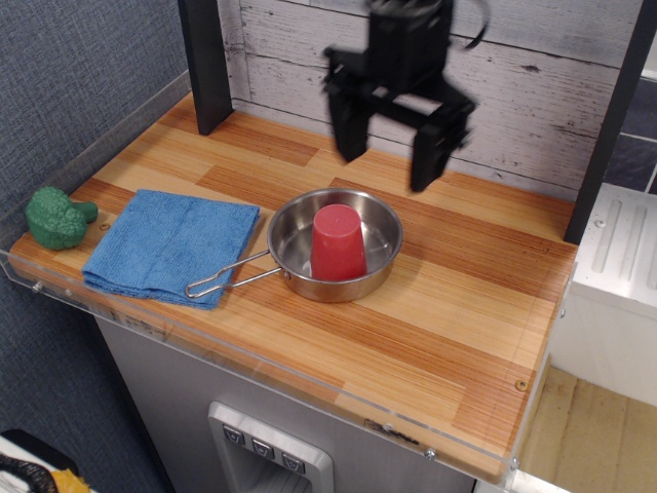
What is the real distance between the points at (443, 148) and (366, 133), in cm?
7.2
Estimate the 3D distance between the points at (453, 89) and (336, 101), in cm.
7.4
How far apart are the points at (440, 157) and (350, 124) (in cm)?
6.1
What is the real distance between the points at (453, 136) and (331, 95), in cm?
8.2
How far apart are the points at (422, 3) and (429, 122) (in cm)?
6.4
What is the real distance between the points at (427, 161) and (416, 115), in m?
0.028
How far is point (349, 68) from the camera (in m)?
0.371
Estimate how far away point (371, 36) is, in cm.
34.4
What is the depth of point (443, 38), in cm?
35.8
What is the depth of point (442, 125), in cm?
34.9
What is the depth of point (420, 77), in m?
0.357
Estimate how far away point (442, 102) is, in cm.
34.1
